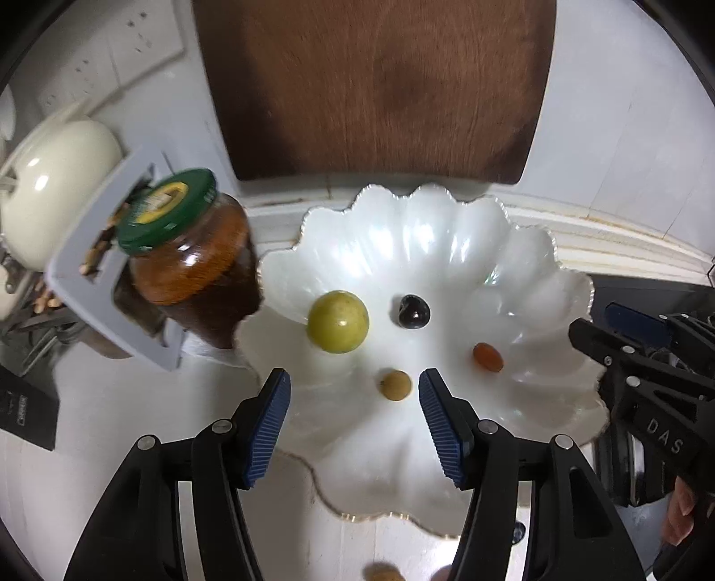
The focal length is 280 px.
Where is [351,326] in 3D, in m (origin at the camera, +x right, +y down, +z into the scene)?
(-0.002, 0.017, 0.201)

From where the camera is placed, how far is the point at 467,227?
25.6 cm

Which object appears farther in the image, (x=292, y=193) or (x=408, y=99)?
(x=292, y=193)

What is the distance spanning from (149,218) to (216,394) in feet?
0.531

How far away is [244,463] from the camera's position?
6.4 cm

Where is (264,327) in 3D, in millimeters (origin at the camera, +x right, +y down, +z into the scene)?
(-64, 18, 189)

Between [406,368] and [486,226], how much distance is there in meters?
0.162

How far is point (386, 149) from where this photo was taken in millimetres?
200

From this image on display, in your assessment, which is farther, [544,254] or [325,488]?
[544,254]

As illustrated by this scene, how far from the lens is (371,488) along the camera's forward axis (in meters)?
0.136

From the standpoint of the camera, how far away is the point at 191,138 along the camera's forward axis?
0.681ft

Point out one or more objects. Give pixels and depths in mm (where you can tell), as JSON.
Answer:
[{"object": "green lid", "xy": [176, 214], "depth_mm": 132}, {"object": "grey rack", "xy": [103, 250]}, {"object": "orange-red oblong fruit", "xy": [488, 356], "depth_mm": 203}, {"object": "white scalloped dish", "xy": [447, 241], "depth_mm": 266}, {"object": "cream teapot", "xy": [53, 178]}, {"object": "green round fruit", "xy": [338, 321], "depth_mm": 197}]

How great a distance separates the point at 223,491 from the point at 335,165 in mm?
234

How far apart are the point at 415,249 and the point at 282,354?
16.5 centimetres

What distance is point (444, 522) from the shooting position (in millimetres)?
107

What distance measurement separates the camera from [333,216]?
0.776 ft

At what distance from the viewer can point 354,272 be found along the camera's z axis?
9.95 inches
